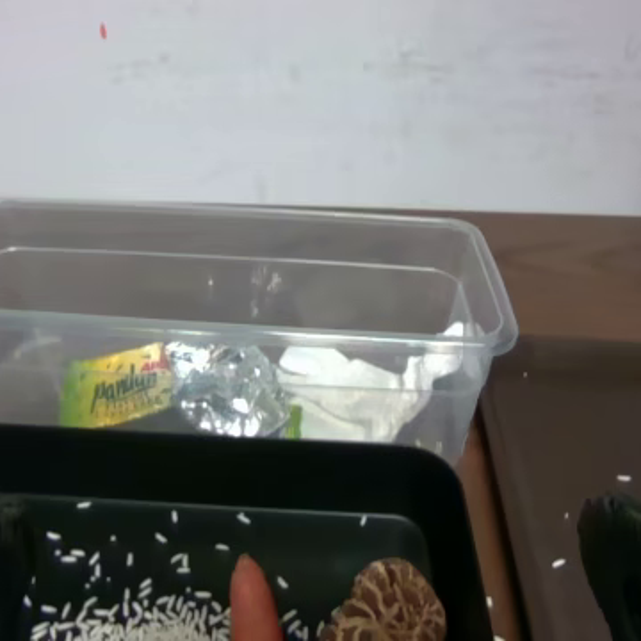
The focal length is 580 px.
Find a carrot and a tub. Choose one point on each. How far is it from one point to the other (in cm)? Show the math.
Carrot: pixel (253, 602), depth ≈ 23.1 cm
Tub: pixel (182, 305), depth ≈ 39.8 cm
Difference across the image ≈ 14.0 cm
Depth difference = 39.8 - 23.1 = 16.7 cm
Straight-line distance = √(difference across the image² + depth difference²) = √(14.0² + 16.7²) = 21.8 cm
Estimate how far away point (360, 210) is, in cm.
61.3
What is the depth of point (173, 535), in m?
0.277
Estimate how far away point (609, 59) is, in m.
0.530
